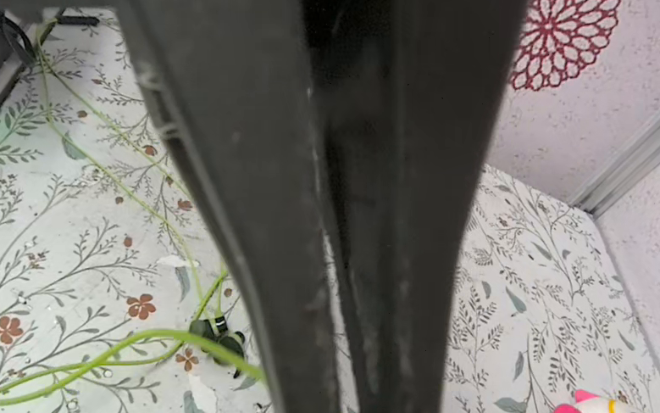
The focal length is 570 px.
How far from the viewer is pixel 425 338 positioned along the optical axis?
8.6 cm

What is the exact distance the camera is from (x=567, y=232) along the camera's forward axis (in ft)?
2.495

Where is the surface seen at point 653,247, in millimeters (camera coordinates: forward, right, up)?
(753, 444, -52)

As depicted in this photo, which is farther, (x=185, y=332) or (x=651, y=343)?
(x=651, y=343)

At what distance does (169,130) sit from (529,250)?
0.661m

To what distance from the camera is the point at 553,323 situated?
61.3 cm

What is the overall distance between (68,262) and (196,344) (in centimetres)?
9.9

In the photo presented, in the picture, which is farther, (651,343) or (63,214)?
(651,343)

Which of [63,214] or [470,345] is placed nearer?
[63,214]

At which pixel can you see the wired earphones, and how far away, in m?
[219,337], 0.394 m

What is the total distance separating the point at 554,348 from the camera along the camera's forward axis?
0.582 m

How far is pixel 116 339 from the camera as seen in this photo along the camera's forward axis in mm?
368

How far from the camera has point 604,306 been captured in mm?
682

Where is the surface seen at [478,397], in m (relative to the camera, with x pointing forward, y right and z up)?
(0.485, 0.132, -0.156)

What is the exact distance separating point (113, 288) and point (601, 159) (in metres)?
0.696

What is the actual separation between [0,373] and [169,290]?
116mm

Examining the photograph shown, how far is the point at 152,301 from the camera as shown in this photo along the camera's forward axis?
1.302ft

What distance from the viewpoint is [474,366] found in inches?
20.02
